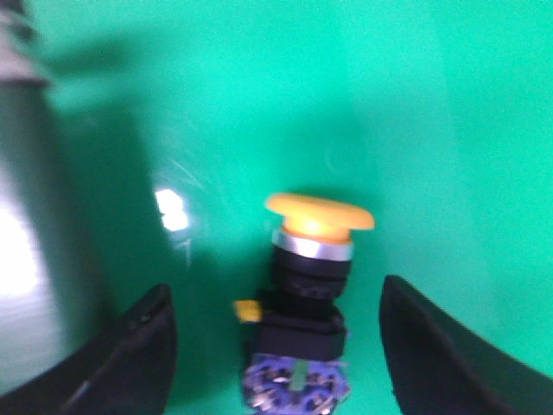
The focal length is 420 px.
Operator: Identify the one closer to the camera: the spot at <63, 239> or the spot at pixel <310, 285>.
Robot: spot at <63, 239>
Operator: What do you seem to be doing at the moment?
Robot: Probably lining up to pick up a small toy-like object
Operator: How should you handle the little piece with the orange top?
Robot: Grip it gently by its dark middle section, so that the orange top isn't knocked off.
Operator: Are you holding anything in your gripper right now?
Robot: No, my fingers look open, with nothing gripped between them yet.
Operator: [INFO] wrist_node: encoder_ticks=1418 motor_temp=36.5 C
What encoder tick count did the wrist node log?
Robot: 1418 ticks
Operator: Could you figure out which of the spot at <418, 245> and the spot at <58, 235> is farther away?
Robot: spot at <418, 245>
